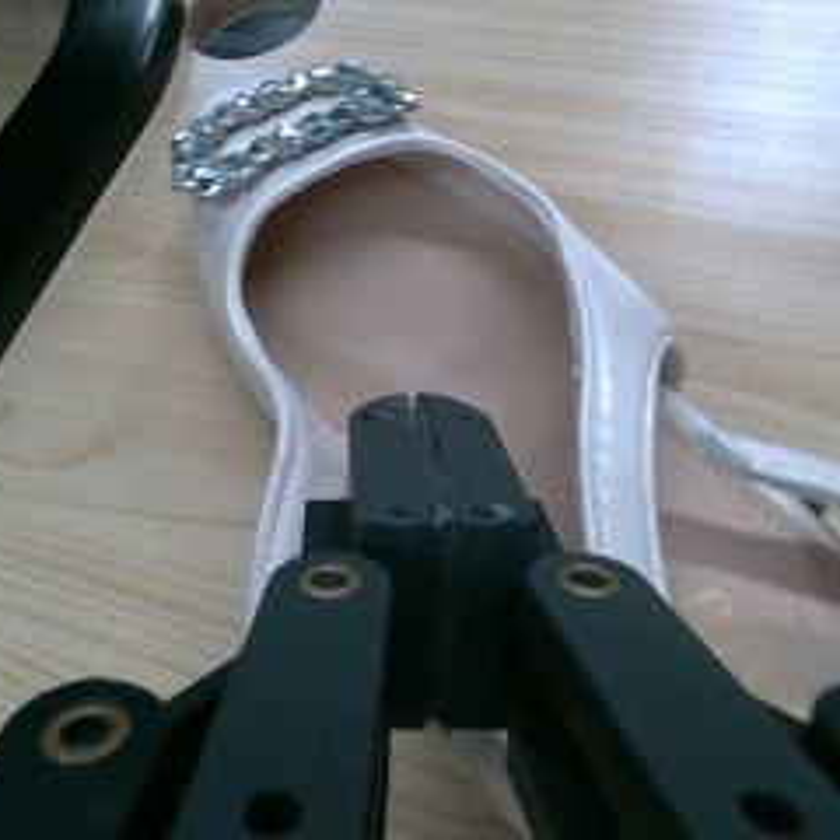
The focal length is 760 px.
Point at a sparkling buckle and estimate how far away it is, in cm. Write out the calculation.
Pixel: (376, 103)
Opposite edges: (173, 170), (392, 77)
Span in pixels = √((392 - 173)² + (170 - 77)²) = 238 px
True span ≈ 5.7 cm
Depth = focal length · true span / span in pixels = 760 · 5.7 / 238 = 18.2 cm
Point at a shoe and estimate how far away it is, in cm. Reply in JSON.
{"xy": [400, 271], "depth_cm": 19.3}
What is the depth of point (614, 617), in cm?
6.8
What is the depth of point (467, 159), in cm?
17.4
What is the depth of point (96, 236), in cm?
22.9
